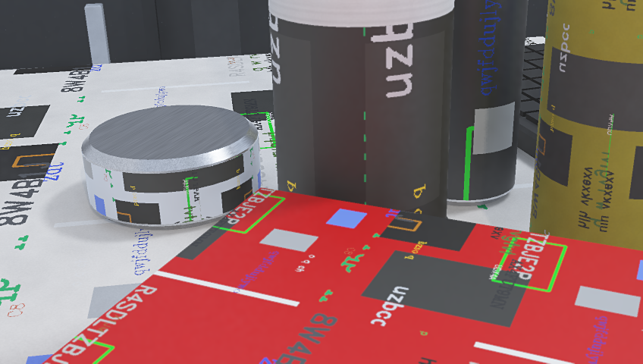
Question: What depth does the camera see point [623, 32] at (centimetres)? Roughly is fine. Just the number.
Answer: 26

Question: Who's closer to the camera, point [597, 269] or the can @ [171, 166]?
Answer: point [597, 269]

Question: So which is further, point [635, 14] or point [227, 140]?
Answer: point [227, 140]

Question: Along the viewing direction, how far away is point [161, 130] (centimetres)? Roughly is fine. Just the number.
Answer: 40

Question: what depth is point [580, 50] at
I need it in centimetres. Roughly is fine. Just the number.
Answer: 27

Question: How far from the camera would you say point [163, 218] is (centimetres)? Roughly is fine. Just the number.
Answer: 37

